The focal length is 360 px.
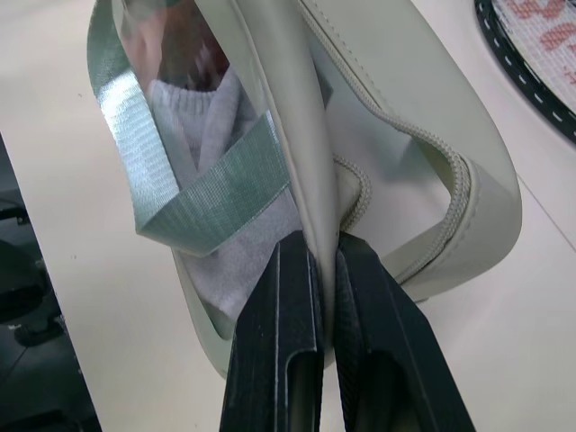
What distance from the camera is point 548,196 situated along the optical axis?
0.34 metres

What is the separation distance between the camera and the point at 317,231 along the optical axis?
3.09 inches

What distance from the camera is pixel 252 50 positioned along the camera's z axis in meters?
0.08

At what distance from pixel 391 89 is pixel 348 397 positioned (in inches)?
3.32

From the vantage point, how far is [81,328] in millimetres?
199

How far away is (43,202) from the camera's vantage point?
22.1 centimetres

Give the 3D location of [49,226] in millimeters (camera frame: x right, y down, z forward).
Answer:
(-144, 7, 216)

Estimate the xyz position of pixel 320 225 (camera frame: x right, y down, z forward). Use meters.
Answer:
(0.008, 0.002, 0.079)

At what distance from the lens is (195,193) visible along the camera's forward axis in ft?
0.37

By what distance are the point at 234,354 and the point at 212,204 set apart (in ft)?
0.20

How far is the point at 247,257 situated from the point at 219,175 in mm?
34

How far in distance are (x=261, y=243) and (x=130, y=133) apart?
74 millimetres

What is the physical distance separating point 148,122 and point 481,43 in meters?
0.43

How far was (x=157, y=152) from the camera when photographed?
0.464 feet

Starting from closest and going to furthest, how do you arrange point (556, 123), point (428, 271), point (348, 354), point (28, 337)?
point (348, 354), point (428, 271), point (556, 123), point (28, 337)

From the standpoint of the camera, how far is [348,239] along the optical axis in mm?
82

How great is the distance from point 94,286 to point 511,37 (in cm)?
50.2

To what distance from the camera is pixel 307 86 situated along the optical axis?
82 mm

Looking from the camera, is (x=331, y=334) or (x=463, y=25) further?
(x=463, y=25)

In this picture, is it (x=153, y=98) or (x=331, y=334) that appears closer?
(x=331, y=334)

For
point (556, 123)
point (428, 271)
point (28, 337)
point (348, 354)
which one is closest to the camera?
point (348, 354)

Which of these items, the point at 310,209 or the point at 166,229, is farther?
the point at 166,229

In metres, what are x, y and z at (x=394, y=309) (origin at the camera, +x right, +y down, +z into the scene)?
(0.020, 0.017, 0.065)
